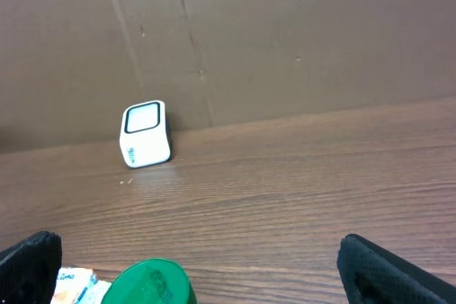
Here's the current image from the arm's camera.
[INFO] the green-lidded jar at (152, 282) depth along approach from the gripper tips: 70 mm
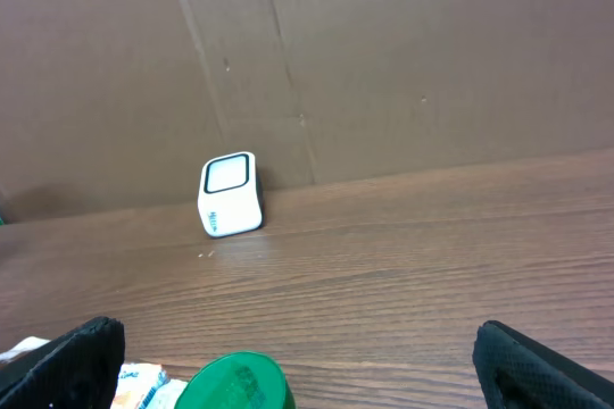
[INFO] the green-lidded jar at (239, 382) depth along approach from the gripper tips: 70 mm
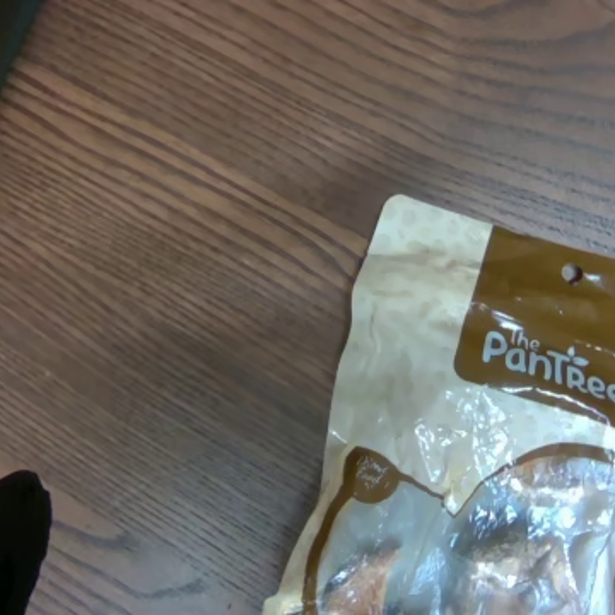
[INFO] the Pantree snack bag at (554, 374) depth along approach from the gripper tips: 96 mm
